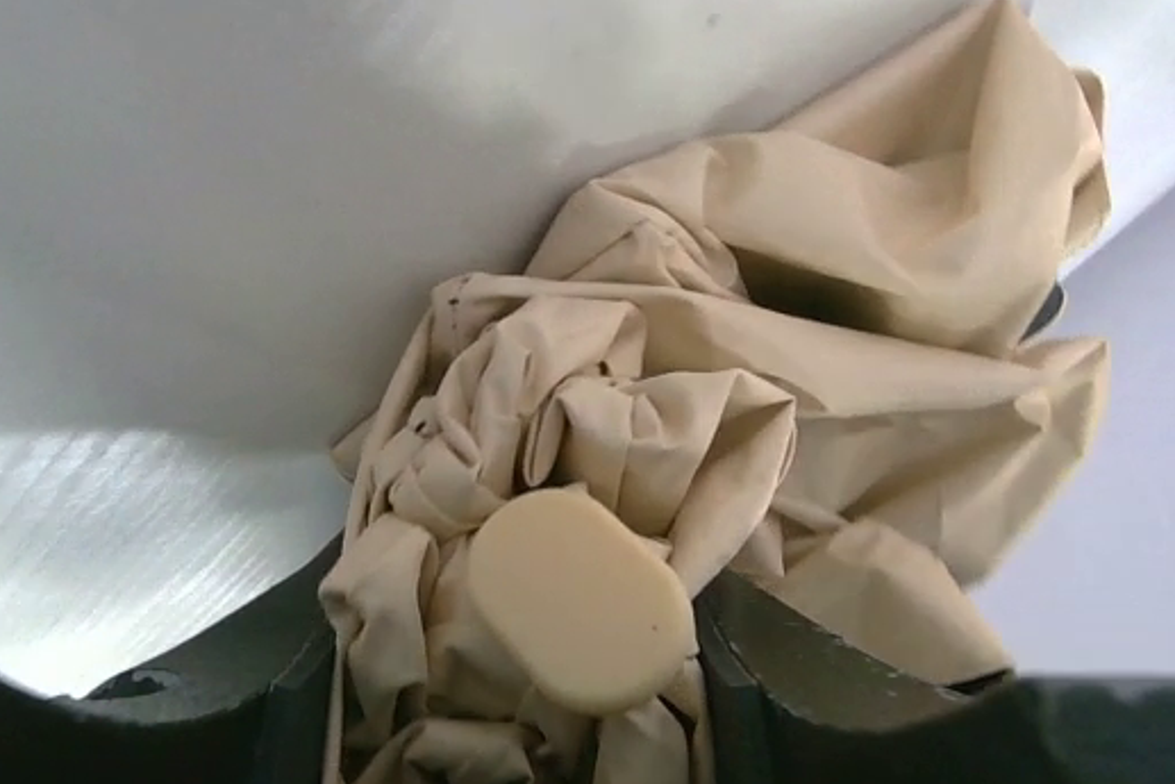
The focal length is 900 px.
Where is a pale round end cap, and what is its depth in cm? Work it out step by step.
Position in the image: (576, 596)
Edges: (507, 506), (657, 692)
Size in pixels = √((657 − 507)² + (692 − 506)²) = 239 px
True size ≈ 2.3 cm
Distance from the camera = focal length × true size / size in pixels = 900 × 2.3 / 239 = 8.7 cm
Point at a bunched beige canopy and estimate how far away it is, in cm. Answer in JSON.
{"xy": [871, 237], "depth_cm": 12.7}
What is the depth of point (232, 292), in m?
0.10
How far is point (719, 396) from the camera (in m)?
0.10
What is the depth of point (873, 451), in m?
0.14
